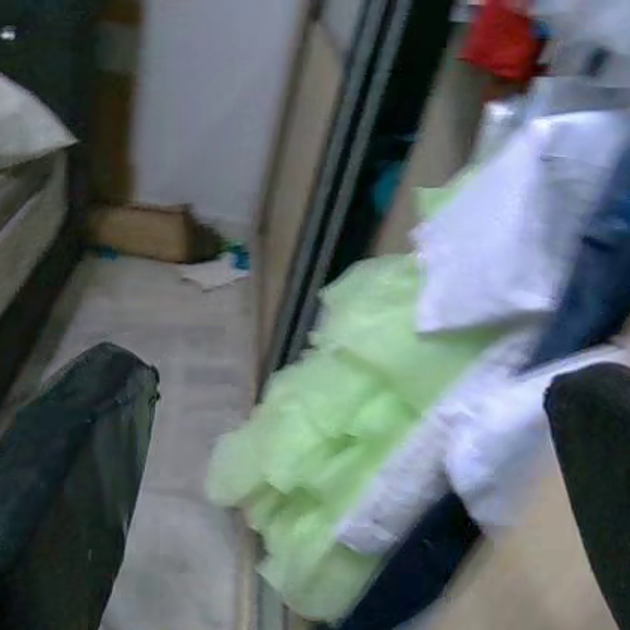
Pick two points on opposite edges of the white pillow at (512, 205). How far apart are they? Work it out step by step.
True span ≈ 19.2 cm
Opposite edges: (457, 329), (552, 116)
Apparent span = √((552 − 457)² + (329 − 116)²) = 233 px
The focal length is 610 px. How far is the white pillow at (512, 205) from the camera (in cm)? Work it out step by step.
Distance from the camera = focal length × true span / apparent span = 610 × 19.2 / 233 = 50.3 cm
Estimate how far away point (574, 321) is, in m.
0.449
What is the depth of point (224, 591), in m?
0.943
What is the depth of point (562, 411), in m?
0.098
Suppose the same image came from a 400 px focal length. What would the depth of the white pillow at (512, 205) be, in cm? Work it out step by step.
Distance from the camera = focal length × true span / apparent span = 400 × 19.2 / 233 = 33.0 cm
